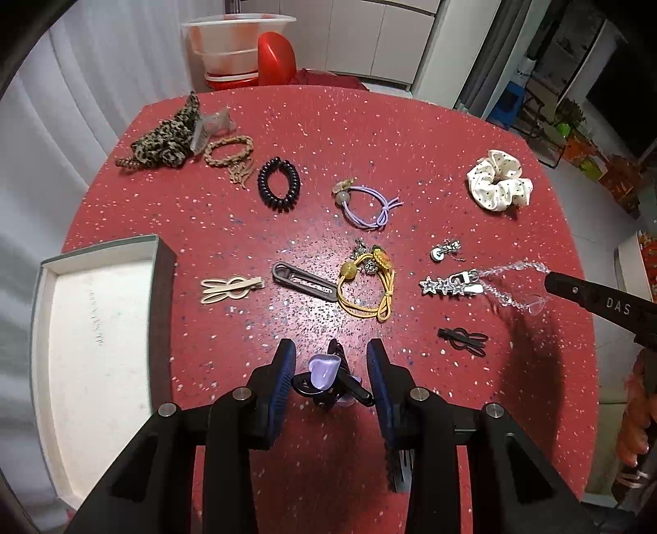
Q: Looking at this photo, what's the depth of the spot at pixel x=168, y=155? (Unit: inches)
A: 8.8 in
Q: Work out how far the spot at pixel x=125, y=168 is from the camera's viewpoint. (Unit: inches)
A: 9.3 in
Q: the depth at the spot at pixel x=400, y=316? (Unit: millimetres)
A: 200 mm
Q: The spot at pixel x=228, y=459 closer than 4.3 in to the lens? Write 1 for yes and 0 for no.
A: 1
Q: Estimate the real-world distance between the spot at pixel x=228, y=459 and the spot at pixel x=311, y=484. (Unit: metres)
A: 0.148 m
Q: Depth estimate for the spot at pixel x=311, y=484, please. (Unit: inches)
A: 5.8 in
